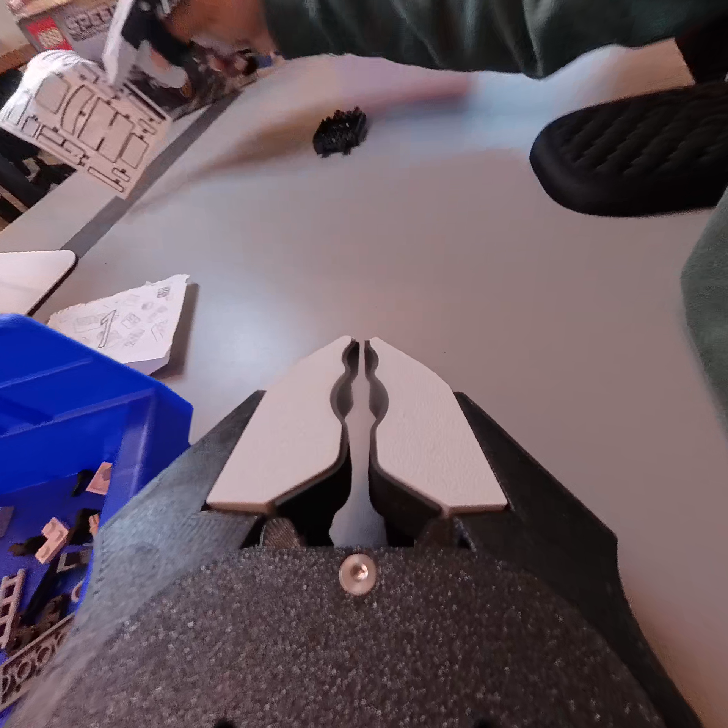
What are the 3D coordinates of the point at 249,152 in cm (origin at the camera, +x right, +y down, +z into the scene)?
(-14.3, -26.5, 38.2)

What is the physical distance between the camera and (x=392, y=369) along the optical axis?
104 mm

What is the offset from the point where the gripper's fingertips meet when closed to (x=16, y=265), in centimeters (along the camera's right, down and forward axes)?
(-37.8, -9.7, 19.0)

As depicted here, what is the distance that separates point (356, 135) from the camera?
33.5cm

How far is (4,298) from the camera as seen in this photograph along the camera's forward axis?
30.2 cm

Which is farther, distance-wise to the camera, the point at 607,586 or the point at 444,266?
the point at 444,266

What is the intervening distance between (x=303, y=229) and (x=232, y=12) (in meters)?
0.213

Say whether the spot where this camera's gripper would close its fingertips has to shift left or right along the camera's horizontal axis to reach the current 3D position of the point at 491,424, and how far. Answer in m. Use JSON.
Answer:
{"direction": "right", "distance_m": 0.036}

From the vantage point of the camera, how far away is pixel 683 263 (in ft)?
0.600

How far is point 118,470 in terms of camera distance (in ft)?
0.409

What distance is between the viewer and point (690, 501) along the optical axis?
0.410 ft

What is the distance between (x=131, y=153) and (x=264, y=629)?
47.3 centimetres

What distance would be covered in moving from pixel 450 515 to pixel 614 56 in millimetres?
515

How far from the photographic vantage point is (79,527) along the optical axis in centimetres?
15.7

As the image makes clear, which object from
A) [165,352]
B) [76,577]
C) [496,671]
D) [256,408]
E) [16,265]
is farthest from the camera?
[16,265]

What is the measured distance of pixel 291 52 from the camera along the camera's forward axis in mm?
311

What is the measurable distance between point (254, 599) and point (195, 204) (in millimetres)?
399

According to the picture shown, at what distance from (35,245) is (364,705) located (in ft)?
1.759

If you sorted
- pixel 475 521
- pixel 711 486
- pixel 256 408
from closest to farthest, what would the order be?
pixel 475 521
pixel 256 408
pixel 711 486

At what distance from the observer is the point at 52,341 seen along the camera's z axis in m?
0.114

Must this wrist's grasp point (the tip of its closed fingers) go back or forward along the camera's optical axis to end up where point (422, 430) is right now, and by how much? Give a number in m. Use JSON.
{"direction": "back", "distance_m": 0.062}

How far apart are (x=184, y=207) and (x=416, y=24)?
28.3 centimetres

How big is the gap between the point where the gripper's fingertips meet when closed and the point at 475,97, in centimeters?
37.3

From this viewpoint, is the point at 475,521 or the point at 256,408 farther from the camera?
the point at 256,408

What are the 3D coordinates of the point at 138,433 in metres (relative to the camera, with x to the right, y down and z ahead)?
(-0.098, 0.030, 0.132)

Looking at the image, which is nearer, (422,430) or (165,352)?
(422,430)

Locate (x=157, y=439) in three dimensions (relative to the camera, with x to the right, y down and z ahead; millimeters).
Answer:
(-92, 34, 136)
